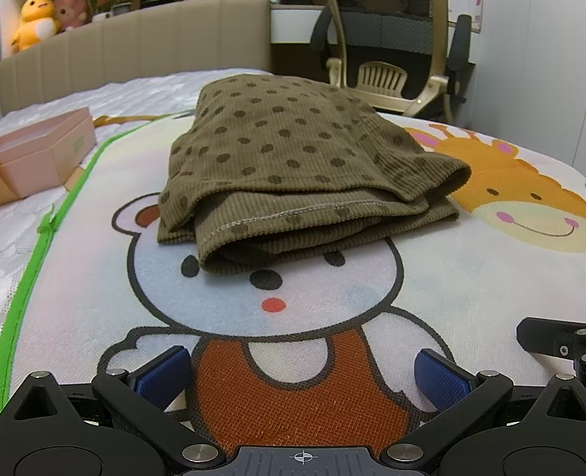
How far does the gold-framed office chair at (x=389, y=49) lie from the point of view of this shot? Round it.
120 centimetres
Say the depth of the pink gift box at (x=17, y=160). Round it.
31 centimetres
How far does the cartoon mat at (x=314, y=296) lie from the point of view of this shot? Round it.
19 centimetres
